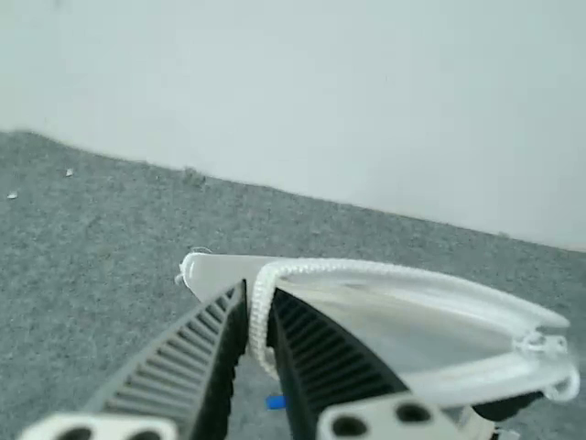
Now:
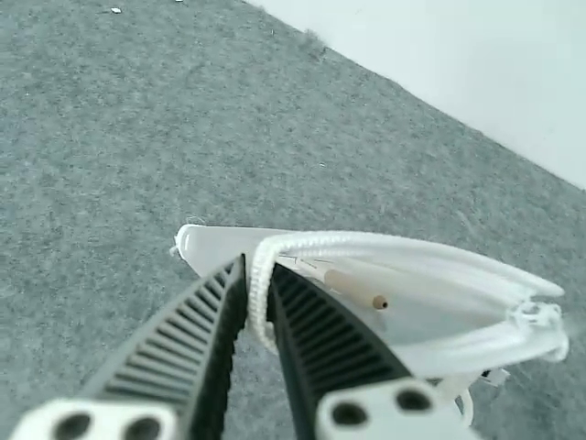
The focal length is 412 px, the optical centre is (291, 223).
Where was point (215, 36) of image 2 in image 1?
[107, 193]
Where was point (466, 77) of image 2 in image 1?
[321, 168]
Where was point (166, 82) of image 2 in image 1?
[67, 241]
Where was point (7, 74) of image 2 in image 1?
out of view
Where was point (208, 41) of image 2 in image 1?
[101, 198]
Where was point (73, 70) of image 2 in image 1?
out of view
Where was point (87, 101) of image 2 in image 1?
out of view
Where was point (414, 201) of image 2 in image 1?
hidden
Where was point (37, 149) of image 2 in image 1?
out of view
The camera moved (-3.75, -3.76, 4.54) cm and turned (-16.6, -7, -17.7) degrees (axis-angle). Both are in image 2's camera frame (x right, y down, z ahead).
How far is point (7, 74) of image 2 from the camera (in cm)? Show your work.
In image 1: out of view, so can't triangulate
Depth by eye ≈ 35.6 cm
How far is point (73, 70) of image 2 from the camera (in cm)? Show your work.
In image 1: out of view, so can't triangulate
Depth by eye ≈ 37.0 cm
